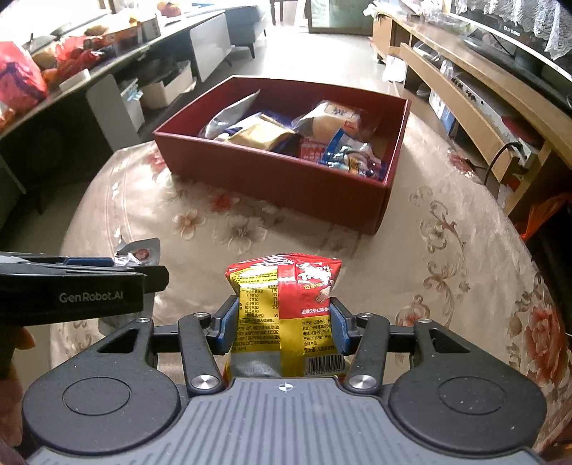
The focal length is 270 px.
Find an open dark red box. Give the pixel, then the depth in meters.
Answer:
(272, 175), 0.250 meters

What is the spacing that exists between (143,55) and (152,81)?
22.0 cm

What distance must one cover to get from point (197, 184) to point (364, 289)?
0.760 feet

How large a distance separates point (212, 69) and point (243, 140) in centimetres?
114.1

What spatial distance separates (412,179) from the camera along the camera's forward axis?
293 mm

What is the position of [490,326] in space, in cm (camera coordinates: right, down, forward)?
(19.3, 8.0, 18.7)

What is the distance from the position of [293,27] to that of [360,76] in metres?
1.847

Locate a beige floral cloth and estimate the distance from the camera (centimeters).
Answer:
[447, 250], 23.6 centimeters

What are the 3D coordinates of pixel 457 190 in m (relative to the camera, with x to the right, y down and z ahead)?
(0.213, -0.064, 0.278)

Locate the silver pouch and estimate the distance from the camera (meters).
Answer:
(141, 252), 0.178 meters

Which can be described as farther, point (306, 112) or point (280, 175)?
point (306, 112)

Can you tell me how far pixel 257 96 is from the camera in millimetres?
374

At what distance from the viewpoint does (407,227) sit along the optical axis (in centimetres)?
25.6

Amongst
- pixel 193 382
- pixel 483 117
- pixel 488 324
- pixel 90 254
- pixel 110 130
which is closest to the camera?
pixel 193 382

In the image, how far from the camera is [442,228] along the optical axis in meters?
0.251

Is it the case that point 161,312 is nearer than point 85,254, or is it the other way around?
point 161,312

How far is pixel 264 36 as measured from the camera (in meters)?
1.961

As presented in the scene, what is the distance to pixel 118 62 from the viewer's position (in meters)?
0.469

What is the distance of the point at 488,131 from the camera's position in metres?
0.321

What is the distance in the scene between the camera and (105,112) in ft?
1.558
